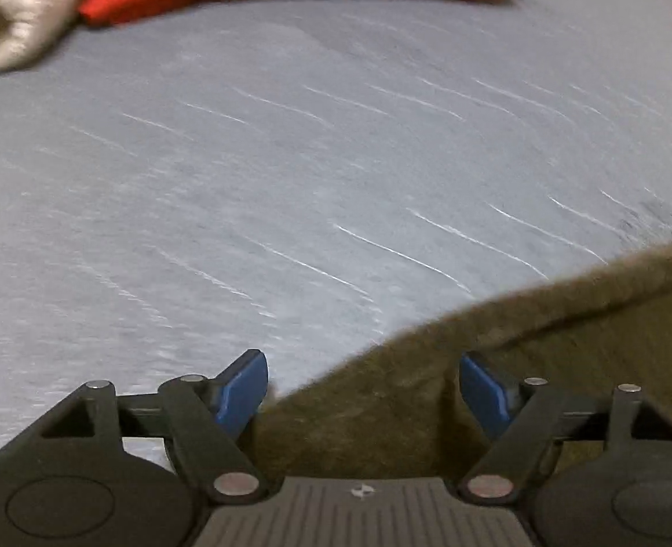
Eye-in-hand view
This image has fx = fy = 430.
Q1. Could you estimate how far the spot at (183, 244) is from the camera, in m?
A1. It's roughly 0.264 m from the lens.

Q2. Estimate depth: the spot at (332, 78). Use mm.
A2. I'd estimate 371 mm.

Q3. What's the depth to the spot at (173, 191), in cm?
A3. Looks like 28.9 cm.

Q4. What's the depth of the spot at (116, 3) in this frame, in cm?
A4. Depth: 41.0 cm.

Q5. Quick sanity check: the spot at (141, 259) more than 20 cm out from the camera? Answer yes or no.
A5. Yes

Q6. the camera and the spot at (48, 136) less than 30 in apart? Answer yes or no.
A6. Yes

